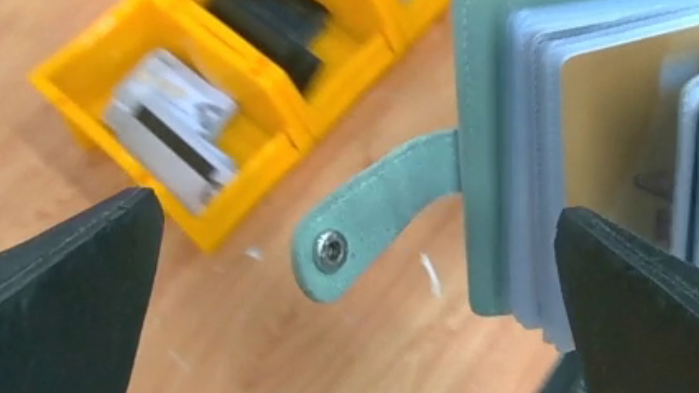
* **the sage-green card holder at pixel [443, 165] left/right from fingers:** Right 2.4 cm
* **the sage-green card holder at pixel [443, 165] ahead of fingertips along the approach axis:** 2.7 cm
